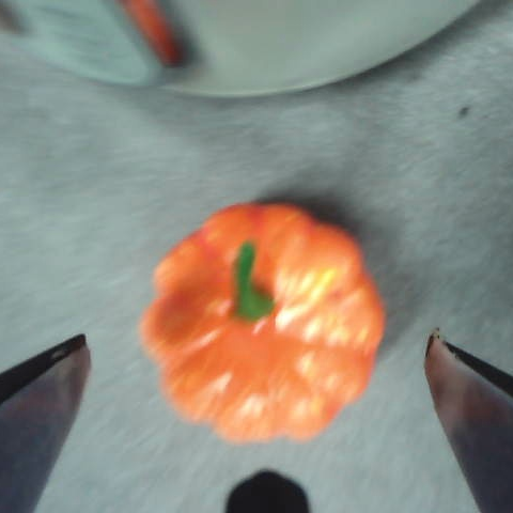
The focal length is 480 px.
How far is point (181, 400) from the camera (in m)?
0.153
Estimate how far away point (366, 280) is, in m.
0.155
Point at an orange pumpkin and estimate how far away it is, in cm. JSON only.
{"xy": [262, 328], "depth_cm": 15.1}
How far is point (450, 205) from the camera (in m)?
0.196
